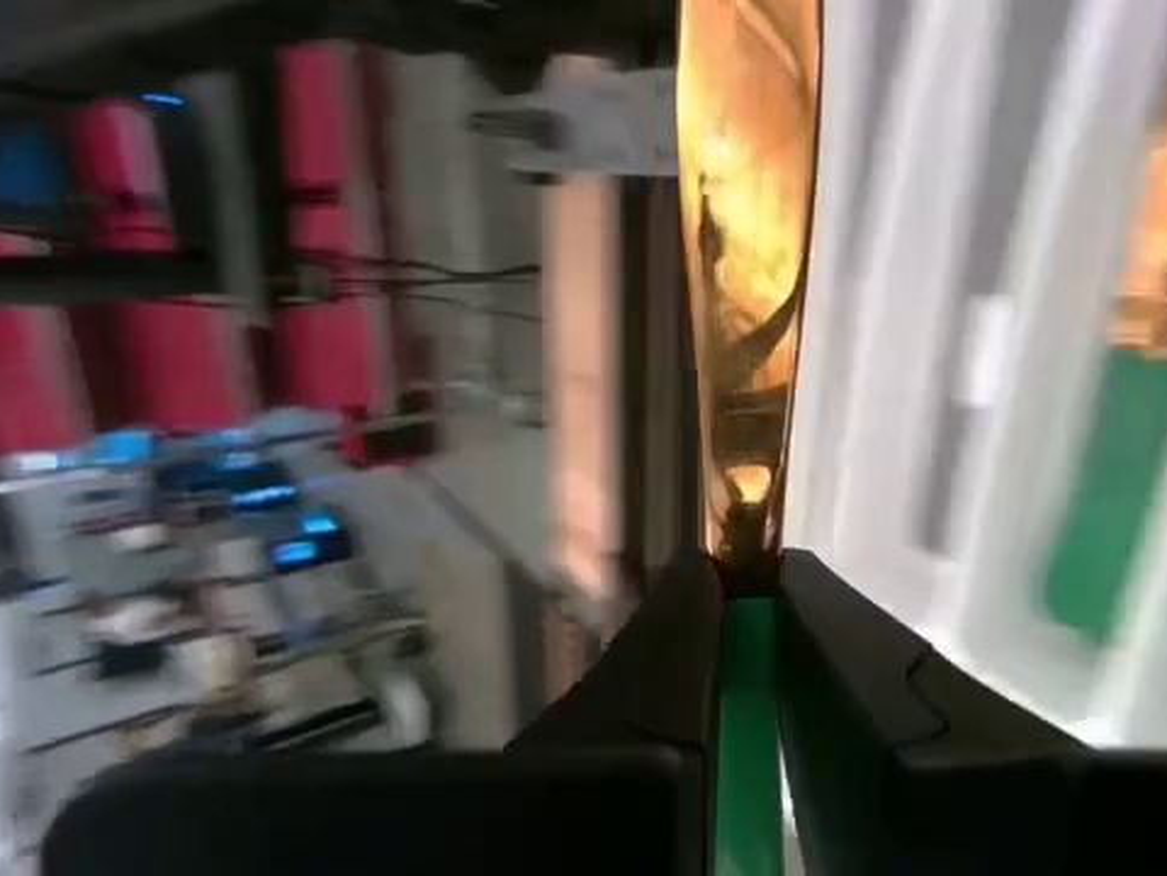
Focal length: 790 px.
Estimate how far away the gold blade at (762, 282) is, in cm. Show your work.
Physical size ≈ 1.2 cm
Edges: (689, 282), (803, 282)
Apparent size = 803 − 689 = 114 px
Depth = focal length × physical size ÷ apparent size = 790 × 1.2 ÷ 114 = 8.3 cm
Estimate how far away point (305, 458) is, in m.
4.334
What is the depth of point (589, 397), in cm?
53.9
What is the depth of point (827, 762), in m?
0.075
